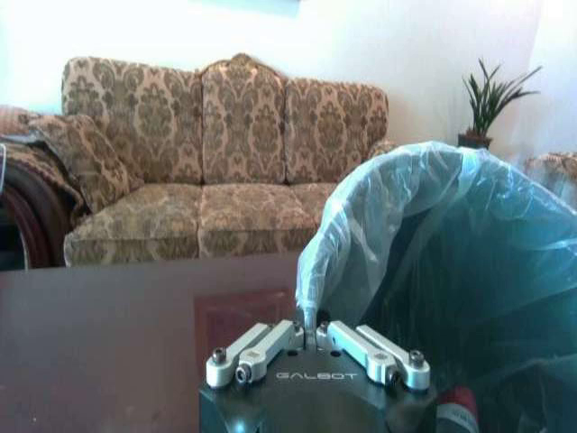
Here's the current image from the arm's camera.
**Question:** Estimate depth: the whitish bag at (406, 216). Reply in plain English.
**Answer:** The whitish bag at (406, 216) is at a depth of 0.29 m.

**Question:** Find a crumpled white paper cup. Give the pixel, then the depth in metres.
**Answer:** I can't find the crumpled white paper cup in this picture.

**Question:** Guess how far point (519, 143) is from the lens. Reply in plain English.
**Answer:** The camera is separated from point (519, 143) by 2.85 m.

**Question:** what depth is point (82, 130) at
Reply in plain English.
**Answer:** The distance between the lens and point (82, 130) is 1.37 m.

